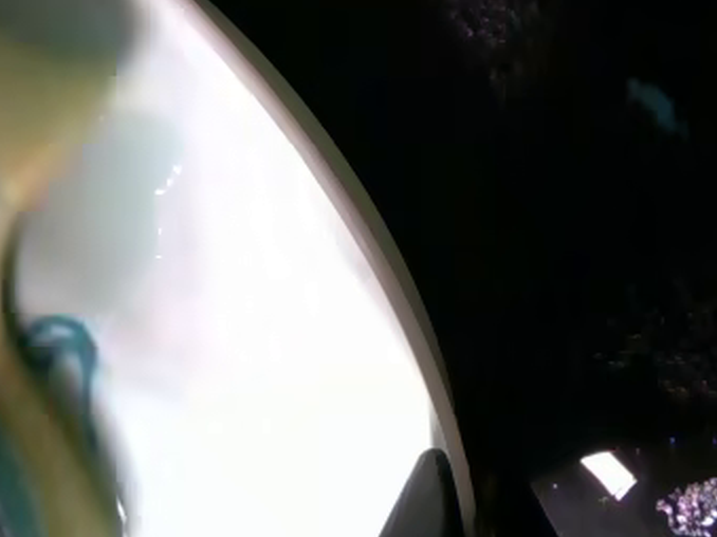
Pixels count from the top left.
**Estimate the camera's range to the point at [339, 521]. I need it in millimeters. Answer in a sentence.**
The range from the camera to the point at [339, 521] is 108 mm.

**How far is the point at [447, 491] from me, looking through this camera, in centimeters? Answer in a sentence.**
The z-distance from the camera to the point at [447, 491] is 8.0 cm.

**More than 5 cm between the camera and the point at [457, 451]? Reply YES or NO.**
YES

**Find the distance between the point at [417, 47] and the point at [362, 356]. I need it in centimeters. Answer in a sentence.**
The actual distance between the point at [417, 47] and the point at [362, 356] is close to 4.2 cm.

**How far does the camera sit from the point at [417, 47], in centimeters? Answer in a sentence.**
Looking through the camera, the point at [417, 47] is about 7.8 cm away.

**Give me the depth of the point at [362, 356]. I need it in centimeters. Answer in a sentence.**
Relative to the camera, the point at [362, 356] sits at a depth of 9.6 cm.

